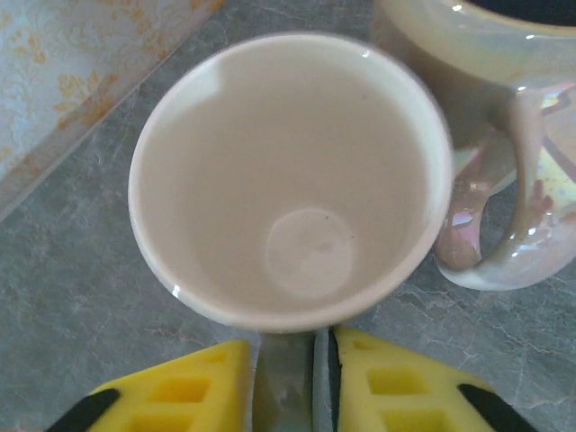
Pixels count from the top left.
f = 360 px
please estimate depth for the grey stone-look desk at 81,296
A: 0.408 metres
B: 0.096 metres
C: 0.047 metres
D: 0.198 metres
D
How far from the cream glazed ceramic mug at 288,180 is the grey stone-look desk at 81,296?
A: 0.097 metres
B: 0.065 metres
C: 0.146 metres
C
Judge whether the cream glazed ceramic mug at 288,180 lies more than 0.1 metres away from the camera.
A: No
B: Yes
B
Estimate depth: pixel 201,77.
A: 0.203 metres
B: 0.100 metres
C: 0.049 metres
B
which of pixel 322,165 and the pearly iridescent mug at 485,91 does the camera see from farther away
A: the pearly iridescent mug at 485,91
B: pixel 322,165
B
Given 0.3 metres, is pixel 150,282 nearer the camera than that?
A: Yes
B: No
A
